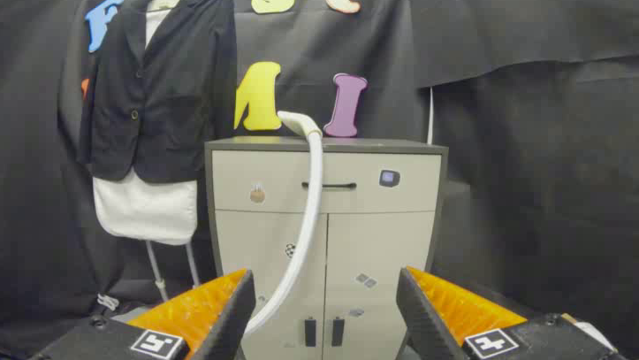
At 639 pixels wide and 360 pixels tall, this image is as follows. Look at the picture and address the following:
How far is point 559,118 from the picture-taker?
54.0cm

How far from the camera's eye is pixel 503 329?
0.072 metres

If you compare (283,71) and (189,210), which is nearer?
(189,210)

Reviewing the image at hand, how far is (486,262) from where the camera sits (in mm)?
850

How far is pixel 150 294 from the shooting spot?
1.327 meters

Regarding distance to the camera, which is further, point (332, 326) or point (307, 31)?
point (307, 31)

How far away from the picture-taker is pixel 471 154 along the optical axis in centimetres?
92.1

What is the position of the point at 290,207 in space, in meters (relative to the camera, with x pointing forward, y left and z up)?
(0.612, 0.062, -0.067)

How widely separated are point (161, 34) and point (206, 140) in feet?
1.184

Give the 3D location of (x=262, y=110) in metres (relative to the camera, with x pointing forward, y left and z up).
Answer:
(1.076, 0.224, 0.308)

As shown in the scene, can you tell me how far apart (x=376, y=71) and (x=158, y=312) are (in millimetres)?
1278

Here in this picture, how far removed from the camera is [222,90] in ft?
2.245

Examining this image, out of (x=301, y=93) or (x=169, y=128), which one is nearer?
(x=169, y=128)

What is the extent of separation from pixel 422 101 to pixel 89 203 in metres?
1.654

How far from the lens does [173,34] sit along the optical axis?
598 millimetres

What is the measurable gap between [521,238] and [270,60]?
1160 millimetres

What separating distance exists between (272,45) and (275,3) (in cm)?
24.5

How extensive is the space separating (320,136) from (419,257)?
41.2 cm

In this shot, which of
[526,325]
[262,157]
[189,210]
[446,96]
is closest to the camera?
[526,325]

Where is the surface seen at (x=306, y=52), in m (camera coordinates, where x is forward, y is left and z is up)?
(1.074, 0.058, 0.593)

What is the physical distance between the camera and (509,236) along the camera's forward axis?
29.72 inches

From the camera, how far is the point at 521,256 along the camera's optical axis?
699mm

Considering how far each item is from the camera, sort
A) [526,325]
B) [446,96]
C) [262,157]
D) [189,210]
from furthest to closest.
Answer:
[446,96]
[189,210]
[262,157]
[526,325]
